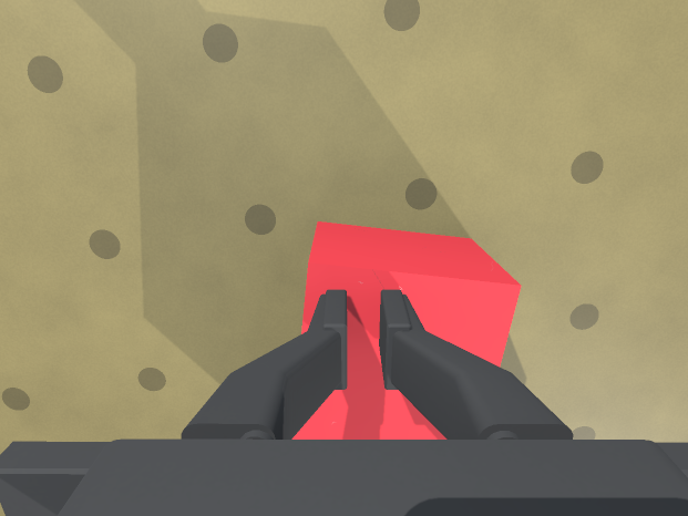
The distance between the camera and the block seen at (441, 298) comes out to 11.5 cm.
The distance between the lens and pixel (551, 78) is 14.1 cm.
Between pixel (182, 158) and pixel (520, 360), the more distant from the lens is pixel (520, 360).
Relative to the camera, pixel (630, 374) sits at a depth of 17.7 cm.
The block seen at (441, 298) and pixel (295, 152) sit about 7.2 cm from each other.
distance from pixel (182, 158) to pixel (520, 360) is roughly 15.2 cm
